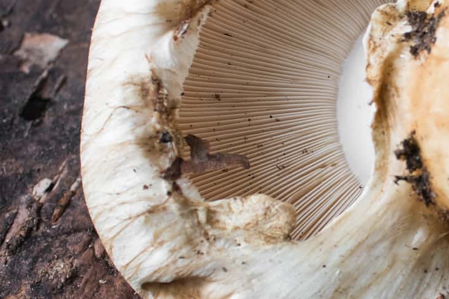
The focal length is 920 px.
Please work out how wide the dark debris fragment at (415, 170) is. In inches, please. Close to 0.2 inches.
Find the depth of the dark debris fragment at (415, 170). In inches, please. Its depth is about 6.1 inches.
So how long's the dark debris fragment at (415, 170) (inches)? Best guess, 0.5 inches.
